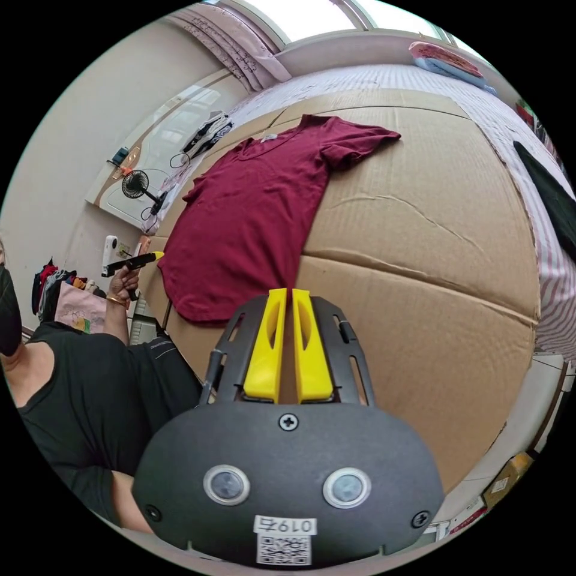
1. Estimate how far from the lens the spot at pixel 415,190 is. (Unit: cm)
14.1
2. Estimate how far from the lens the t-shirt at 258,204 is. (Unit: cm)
25.7
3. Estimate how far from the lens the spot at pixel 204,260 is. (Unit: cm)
29.4
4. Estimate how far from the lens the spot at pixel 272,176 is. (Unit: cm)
26.6
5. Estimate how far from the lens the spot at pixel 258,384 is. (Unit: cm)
6.1
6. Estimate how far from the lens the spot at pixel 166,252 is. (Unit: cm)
40.7
